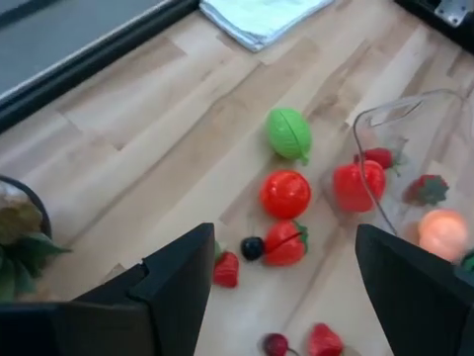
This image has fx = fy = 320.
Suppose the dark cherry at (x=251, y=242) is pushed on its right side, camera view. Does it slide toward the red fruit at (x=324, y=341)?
no
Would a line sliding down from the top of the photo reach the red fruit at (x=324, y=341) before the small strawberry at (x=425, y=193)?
no
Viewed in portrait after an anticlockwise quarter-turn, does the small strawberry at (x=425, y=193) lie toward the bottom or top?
top
